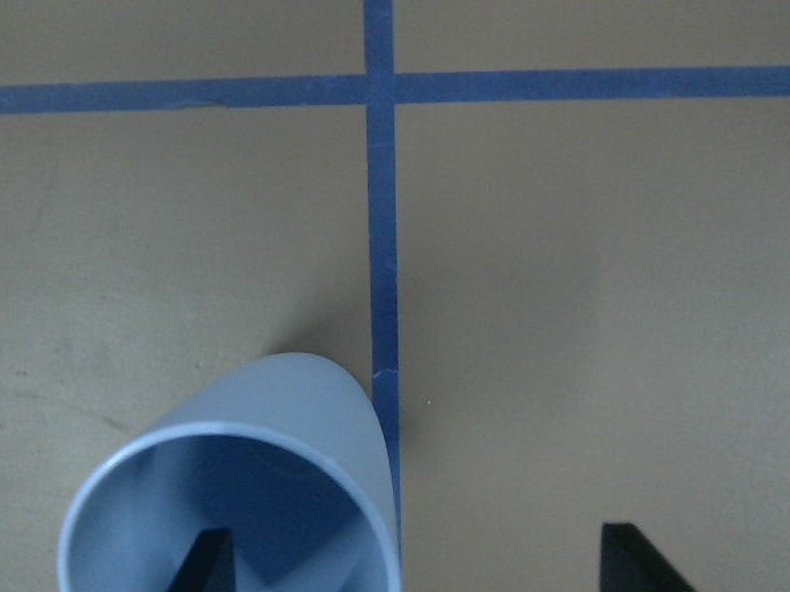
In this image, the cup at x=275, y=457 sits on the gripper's left.
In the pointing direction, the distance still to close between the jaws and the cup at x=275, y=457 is 2.9 inches.
